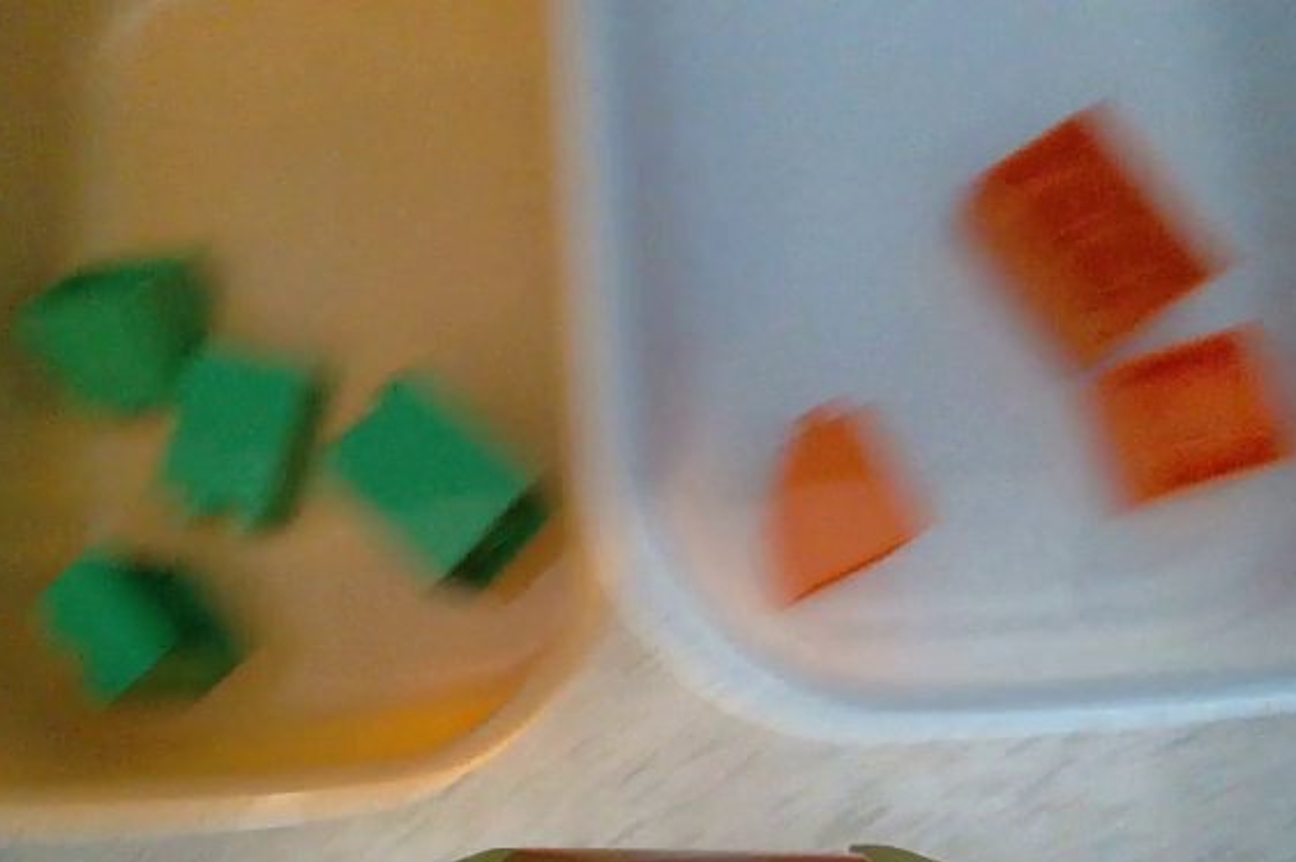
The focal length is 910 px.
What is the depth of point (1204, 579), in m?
0.207
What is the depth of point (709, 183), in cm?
22.5
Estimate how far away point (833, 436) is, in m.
0.185
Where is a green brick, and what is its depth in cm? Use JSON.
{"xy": [116, 328], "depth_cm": 21.2}
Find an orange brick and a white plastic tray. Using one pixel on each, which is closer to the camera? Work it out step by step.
Orange brick: at (1193, 413), depth ≈ 19.8 cm
White plastic tray: at (778, 155), depth ≈ 22.5 cm
Comparison: 19.8 < 22.5
Closer: orange brick
